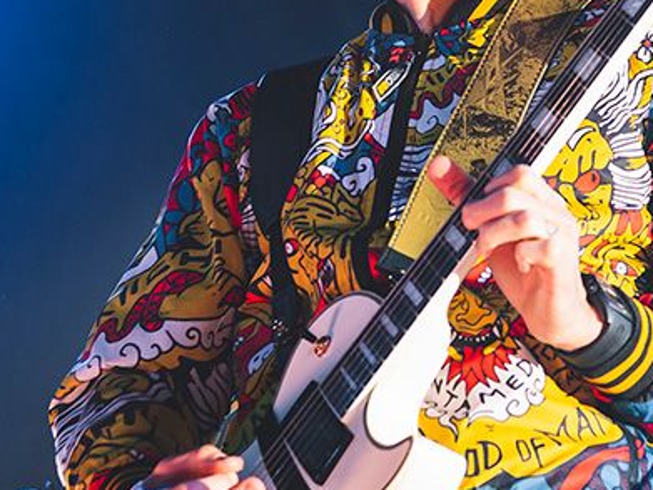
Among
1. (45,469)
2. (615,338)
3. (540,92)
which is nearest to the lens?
(615,338)

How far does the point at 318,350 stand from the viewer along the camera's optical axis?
193 cm

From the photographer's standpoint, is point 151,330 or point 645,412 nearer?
point 645,412

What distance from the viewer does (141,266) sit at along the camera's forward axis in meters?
2.39

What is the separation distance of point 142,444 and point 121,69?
228cm

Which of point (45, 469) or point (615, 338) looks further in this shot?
point (45, 469)

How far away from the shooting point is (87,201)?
4262 mm

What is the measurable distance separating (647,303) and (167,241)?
31.9 inches

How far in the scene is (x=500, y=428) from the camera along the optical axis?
6.03 feet

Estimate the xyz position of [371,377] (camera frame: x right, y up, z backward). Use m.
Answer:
(0.05, -0.15, -1.81)

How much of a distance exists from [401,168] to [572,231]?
460 millimetres

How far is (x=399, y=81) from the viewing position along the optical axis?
2217mm

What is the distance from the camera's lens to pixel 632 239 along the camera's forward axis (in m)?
1.98

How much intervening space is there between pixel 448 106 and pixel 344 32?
2.27 meters

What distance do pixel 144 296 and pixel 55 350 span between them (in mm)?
1909

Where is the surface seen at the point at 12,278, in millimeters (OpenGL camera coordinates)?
(-806, -84, -4196)

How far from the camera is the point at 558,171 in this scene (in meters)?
1.97

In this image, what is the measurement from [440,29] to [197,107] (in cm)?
214

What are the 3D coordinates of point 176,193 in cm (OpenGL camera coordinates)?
(-22, 8, -242)

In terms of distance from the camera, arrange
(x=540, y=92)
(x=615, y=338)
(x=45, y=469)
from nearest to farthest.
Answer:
(x=615, y=338) < (x=540, y=92) < (x=45, y=469)

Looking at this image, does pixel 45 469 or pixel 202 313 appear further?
pixel 45 469

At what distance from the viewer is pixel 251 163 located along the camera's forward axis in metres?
2.31

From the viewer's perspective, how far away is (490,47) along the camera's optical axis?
2.15 m
